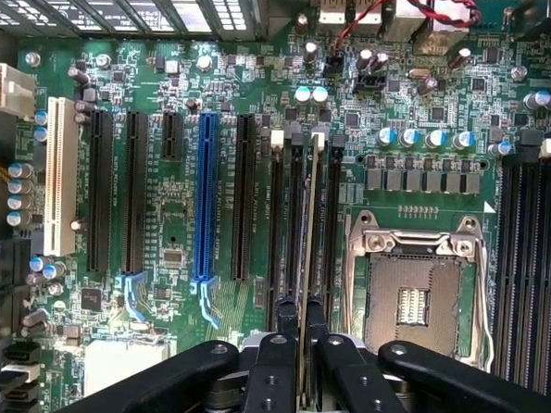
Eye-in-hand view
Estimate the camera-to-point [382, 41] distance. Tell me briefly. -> Point [382, 41] sits 19.9 centimetres from the camera.
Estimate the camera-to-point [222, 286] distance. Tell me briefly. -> Point [222, 286] sits 20.6 centimetres from the camera.
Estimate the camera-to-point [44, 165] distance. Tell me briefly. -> Point [44, 165] sits 20.4 centimetres from the camera.
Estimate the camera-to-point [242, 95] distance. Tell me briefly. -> Point [242, 95] sits 20.4 centimetres from the camera.
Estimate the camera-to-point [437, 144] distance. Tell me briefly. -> Point [437, 144] sits 19.2 centimetres from the camera.
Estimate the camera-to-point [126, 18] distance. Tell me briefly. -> Point [126, 18] sits 18.5 centimetres from the camera.
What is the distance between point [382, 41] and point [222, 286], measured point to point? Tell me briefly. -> The segment joining point [382, 41] and point [222, 286] has a length of 16.2 centimetres.
